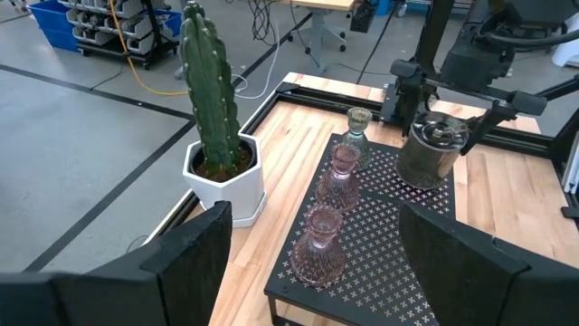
Operator: Between the spot at x=205, y=275 and the spot at x=156, y=165, which is nearer the lens? Answer in a sentence.
Robot: Between the spot at x=156, y=165 and the spot at x=205, y=275, the lens is nearest to the spot at x=205, y=275.
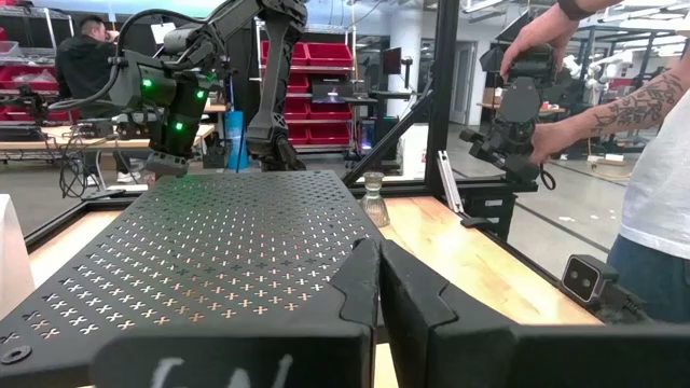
Operator: Between the spot at x=596, y=66 and the spot at x=115, y=222, which is nearer the lens? Answer in a sentence.
Robot: Between the spot at x=115, y=222 and the spot at x=596, y=66, the lens is nearest to the spot at x=115, y=222.
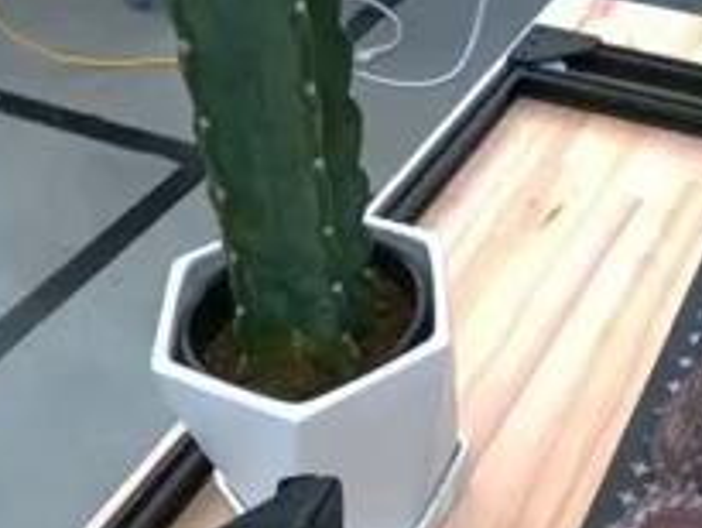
Operator: Between the spot at x=357, y=135 and the spot at x=450, y=509, which is nearer the lens? Answer in a sentence.
Robot: Between the spot at x=450, y=509 and the spot at x=357, y=135, the lens is nearest to the spot at x=357, y=135.
